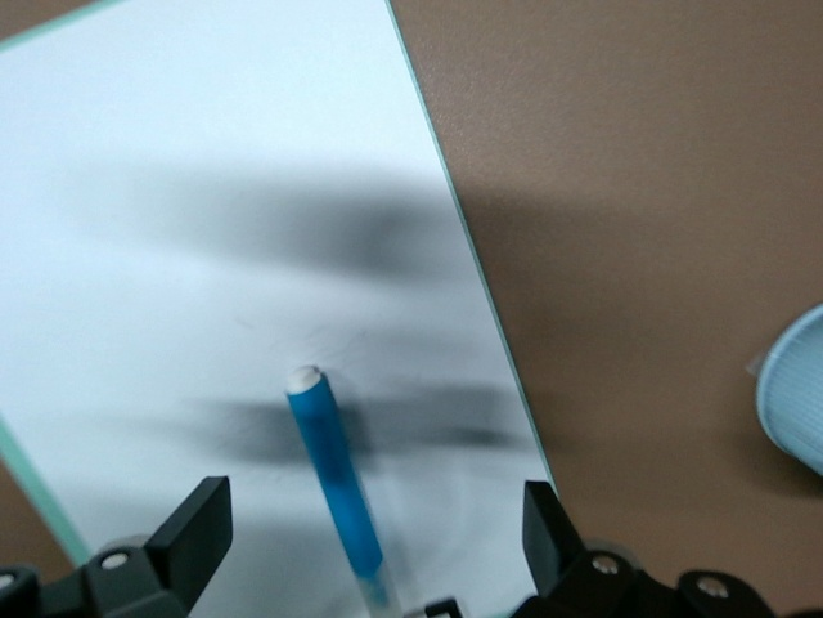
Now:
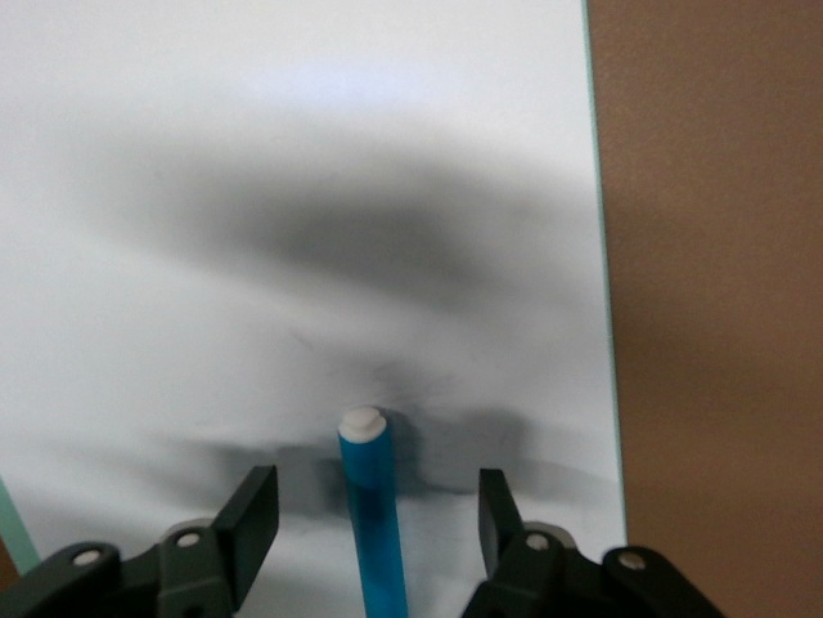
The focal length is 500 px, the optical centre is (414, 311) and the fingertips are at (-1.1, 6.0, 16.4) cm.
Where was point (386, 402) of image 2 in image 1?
[320, 360]
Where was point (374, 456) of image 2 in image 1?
[315, 401]
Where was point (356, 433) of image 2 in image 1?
[299, 385]
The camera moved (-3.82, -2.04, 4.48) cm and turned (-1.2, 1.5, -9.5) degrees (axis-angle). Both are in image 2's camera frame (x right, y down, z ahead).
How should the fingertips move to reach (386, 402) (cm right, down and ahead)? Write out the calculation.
Same point in image 1: (320, 360)
Lens distortion: small
With the camera's turn undone = (320, 360) rotated by (1.2, -1.5, 9.5) degrees = (301, 332)
Disparity in x = 301 - 386 = -85 px
Pixels from centre = 301 - 414 = -113 px
Depth = (focal length × move right - pixels from centre × move ahead) / disparity = (500 × (-3.82) - (-113) × 4.48) / (-85) = (-1910 - (-506.24)) / (-85) = -1403.76 / (-85) = 16.5 cm
Right of the camera = (x - centre x) × depth / focal length = (386 - 414) × 16.5 / 500 = -0.9 cm
Down from the camera = (y - centre y) × depth / focal length = (402 - 311) × 16.5 / 500 = 3.0 cm
From the fingertips = (right, down, depth) - fingertips = (-0.9, 3.0, 16.5) - (-1.1, 6.0, 16.4) = (0.2, -3.0, 0.1) cm
Between the fingers? no
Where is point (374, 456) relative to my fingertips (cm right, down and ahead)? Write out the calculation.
Same point in image 1: (315, 401)
Lens distortion: small
With the camera's turn undone = (315, 401) rotated by (1.2, -1.5, 9.5) degrees = (289, 372)
Disparity in x = 289 - 374 = -85 px
Pixels from centre = 289 - 414 = -125 px
Depth = (focal length × move right - pixels from centre × move ahead) / disparity = (500 × (-3.82) - (-125) × 4.48) / (-85) = (-1910 - (-560)) / (-85) = -1350 / (-85) = 15.9 cm
Right of the camera = (x - centre x) × depth / focal length = (374 - 414) × 15.9 / 500 = -1.3 cm
Down from the camera = (y - centre y) × depth / focal length = (456 - 311) × 15.9 / 500 = 4.6 cm
From the fingertips = (right, down, depth) - fingertips = (-1.3, 4.6, 15.9) - (-1.1, 6.0, 16.4) = (-0.2, -1.4, -0.5) cm
Between the fingers? maybe
